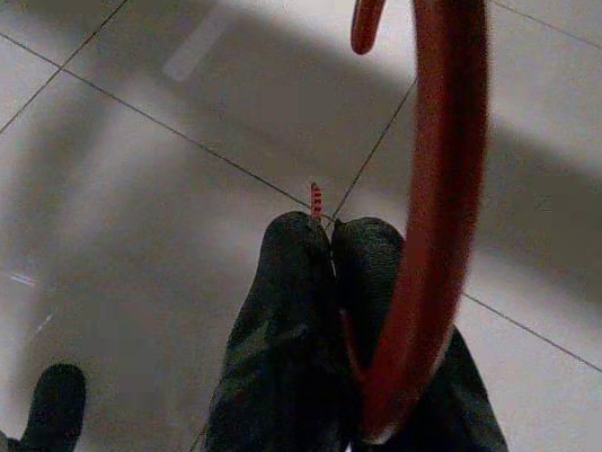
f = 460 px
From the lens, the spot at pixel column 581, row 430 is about 62.5 cm away.
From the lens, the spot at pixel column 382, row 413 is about 5.9 cm away.
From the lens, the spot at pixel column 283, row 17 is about 84.3 cm away.
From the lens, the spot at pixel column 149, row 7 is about 86.5 cm away.
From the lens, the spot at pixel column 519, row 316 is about 67.1 cm away.
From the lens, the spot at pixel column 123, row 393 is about 63.7 cm away.
